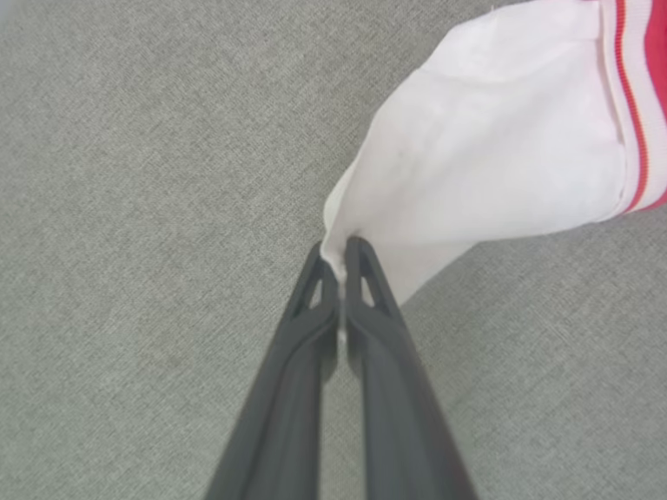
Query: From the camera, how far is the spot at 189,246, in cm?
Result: About 20.1 cm.
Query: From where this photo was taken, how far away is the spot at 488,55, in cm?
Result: About 14.1 cm.
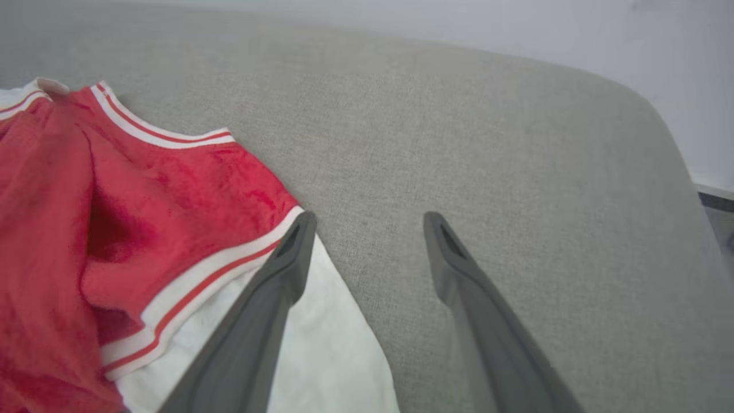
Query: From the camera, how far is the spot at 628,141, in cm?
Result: About 25.6 cm.
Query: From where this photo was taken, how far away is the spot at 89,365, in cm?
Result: About 13.2 cm.
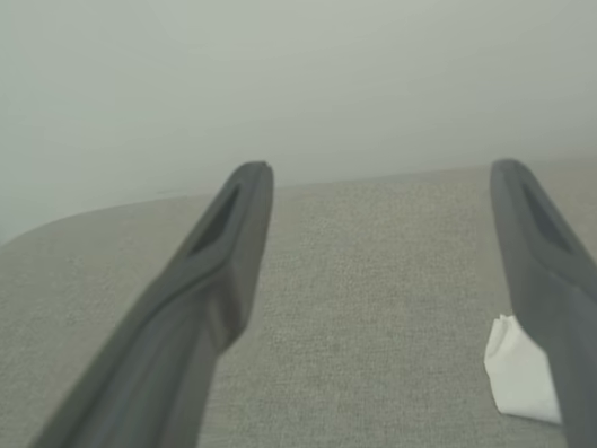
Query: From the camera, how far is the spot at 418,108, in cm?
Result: About 64.1 cm.
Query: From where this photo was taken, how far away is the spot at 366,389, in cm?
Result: About 28.7 cm.
